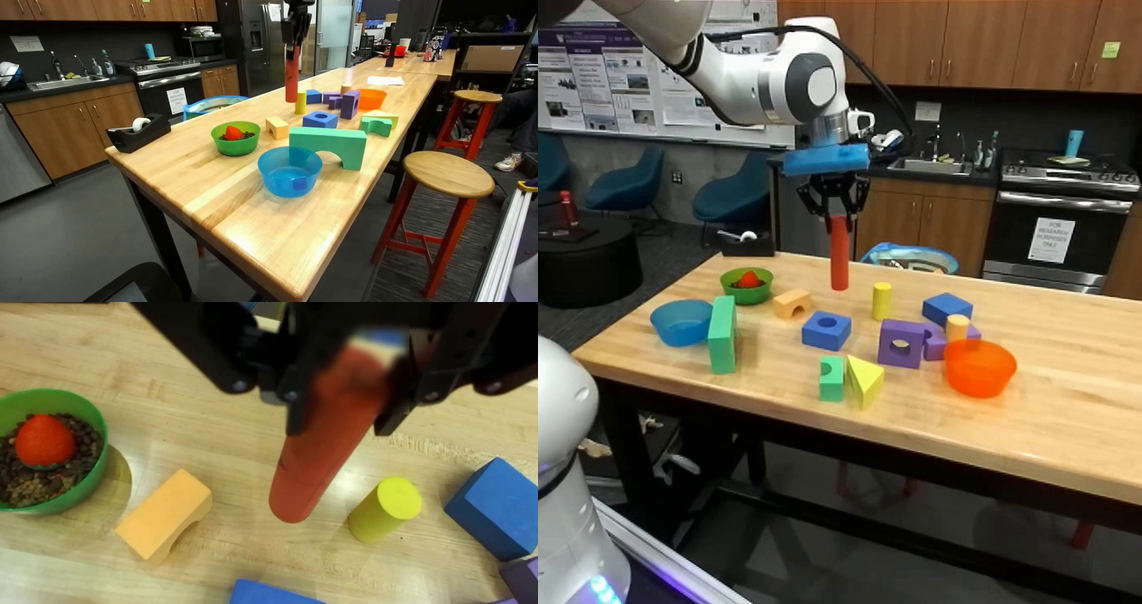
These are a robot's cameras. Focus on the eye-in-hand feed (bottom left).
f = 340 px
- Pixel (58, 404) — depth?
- Pixel (58, 404) sits about 356 millimetres away.
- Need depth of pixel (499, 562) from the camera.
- About 374 millimetres from the camera.
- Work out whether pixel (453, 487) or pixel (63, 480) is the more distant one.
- Pixel (453, 487) sits farther back.
